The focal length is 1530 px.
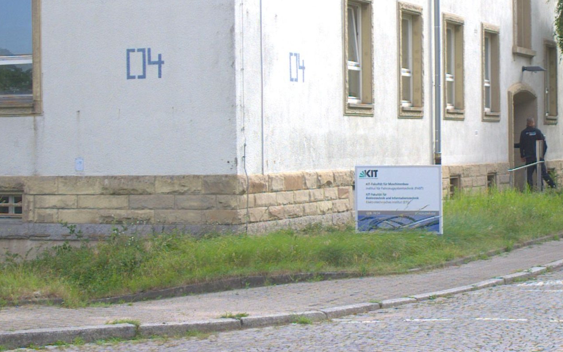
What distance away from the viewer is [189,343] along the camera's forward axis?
13.2 meters

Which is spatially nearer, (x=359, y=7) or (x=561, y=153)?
(x=359, y=7)

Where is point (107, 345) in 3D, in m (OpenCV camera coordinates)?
(-1.52, 1.46, 13.33)

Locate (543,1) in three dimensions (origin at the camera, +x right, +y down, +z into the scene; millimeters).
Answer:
(6725, -4456, 39170)

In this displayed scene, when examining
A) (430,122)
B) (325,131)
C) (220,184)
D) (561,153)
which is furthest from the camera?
(561,153)

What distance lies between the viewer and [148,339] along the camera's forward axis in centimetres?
1354

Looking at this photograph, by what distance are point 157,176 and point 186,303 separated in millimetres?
7462

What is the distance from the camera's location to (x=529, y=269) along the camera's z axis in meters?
20.0

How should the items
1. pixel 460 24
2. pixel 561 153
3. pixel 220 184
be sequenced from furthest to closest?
pixel 561 153 > pixel 460 24 > pixel 220 184

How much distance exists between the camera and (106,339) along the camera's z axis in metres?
13.3

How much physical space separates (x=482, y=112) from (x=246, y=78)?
12.2m

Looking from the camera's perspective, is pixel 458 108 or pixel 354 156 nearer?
pixel 354 156

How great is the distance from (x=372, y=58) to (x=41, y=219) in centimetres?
732

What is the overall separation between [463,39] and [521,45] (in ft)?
13.0

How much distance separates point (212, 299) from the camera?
17.0m

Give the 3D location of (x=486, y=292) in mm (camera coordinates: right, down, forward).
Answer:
(2321, 1320, 17333)

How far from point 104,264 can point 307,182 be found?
4600 mm

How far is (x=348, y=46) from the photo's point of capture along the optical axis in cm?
2676

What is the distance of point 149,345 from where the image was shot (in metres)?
13.5

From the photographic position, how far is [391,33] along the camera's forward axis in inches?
1130

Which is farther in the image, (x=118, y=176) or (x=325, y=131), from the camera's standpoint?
(x=325, y=131)

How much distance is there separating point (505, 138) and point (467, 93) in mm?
2556

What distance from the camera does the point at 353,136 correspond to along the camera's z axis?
26900 millimetres
